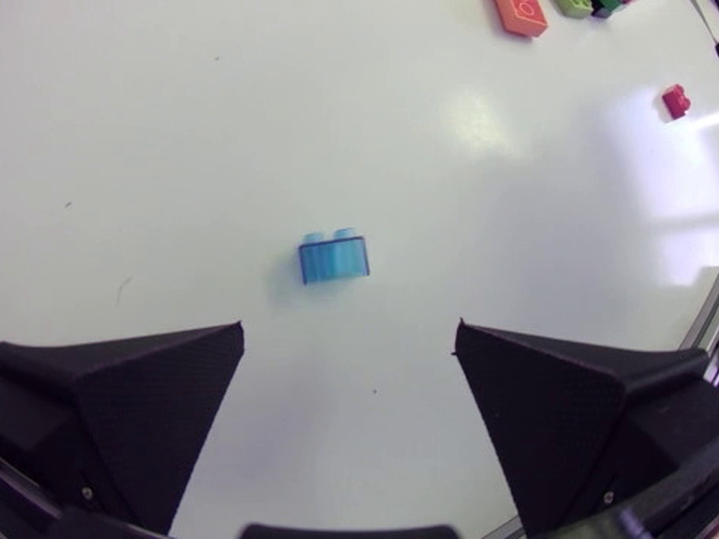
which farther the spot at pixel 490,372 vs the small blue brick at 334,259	small blue brick at 334,259
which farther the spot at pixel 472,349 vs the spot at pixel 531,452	spot at pixel 472,349
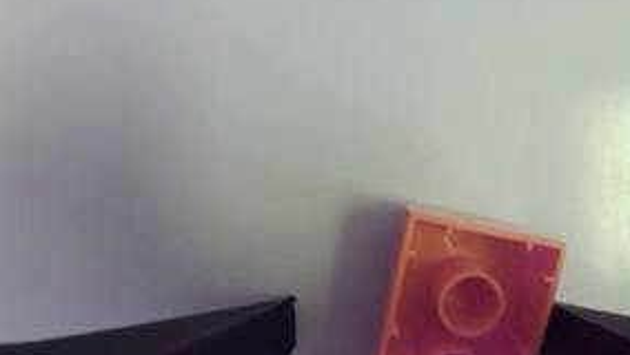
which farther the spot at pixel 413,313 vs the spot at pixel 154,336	spot at pixel 413,313
